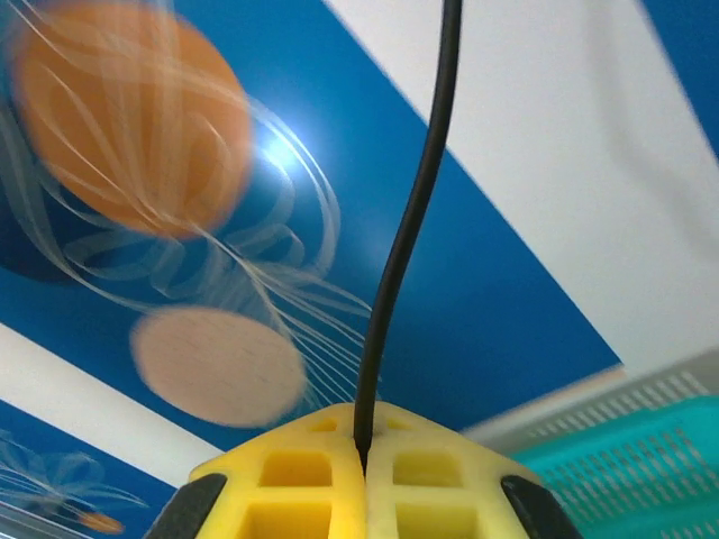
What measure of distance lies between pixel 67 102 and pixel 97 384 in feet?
0.990

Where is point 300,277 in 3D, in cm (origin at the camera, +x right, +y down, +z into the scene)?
(-4.6, 0.7, 35.9)

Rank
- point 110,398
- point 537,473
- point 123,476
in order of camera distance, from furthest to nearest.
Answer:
1. point 123,476
2. point 110,398
3. point 537,473

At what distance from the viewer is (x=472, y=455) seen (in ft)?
0.232

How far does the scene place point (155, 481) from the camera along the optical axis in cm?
57.5

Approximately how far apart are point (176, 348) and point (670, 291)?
428 mm

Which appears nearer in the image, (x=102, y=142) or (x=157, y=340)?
(x=102, y=142)

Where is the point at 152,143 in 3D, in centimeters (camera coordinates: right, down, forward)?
(-14.0, -8.6, 29.9)

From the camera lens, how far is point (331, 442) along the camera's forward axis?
7.6 centimetres

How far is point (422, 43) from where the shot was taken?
252 mm

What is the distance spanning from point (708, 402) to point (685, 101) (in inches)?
9.42

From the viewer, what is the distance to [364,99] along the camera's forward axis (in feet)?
0.895

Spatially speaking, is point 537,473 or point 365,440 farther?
point 537,473

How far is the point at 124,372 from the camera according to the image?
1.463 feet

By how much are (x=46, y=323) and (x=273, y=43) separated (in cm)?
34.3

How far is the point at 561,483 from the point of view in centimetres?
42.3

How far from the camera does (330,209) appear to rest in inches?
12.57

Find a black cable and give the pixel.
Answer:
(396, 270)
